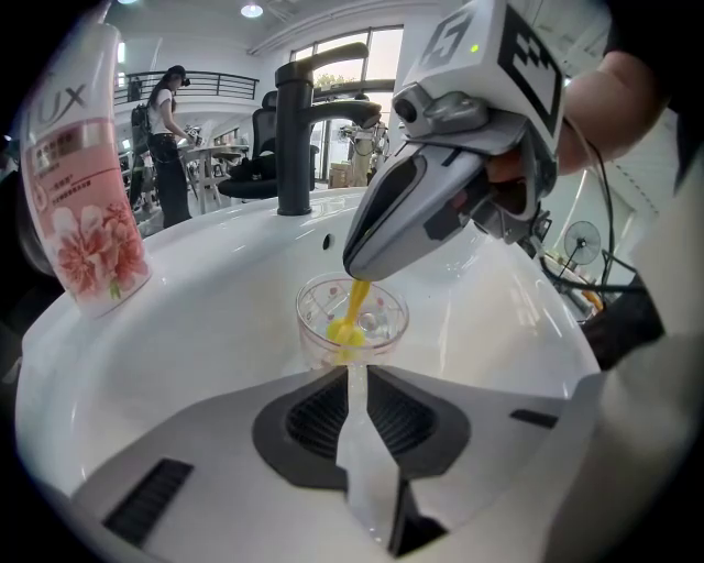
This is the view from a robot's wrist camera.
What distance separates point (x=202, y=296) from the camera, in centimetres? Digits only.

8.5

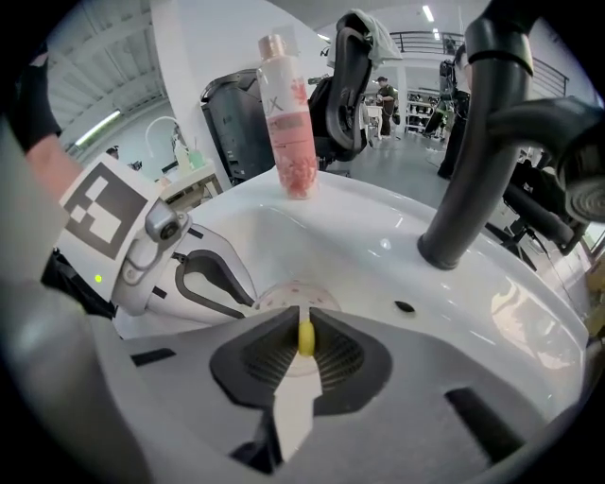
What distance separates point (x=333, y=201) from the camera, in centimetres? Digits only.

18.8

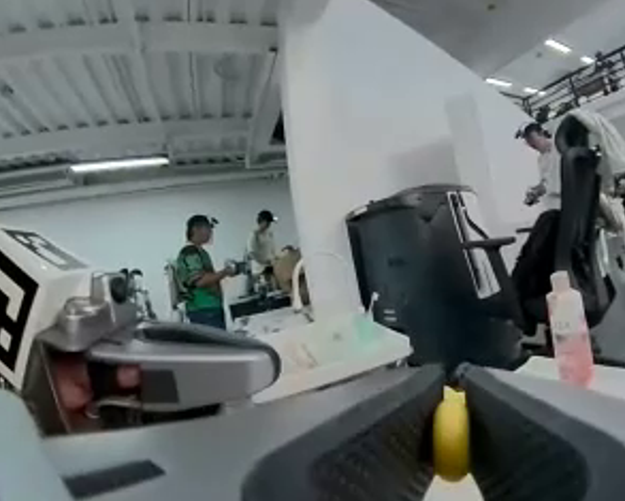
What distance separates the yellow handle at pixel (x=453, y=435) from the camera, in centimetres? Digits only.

9.0

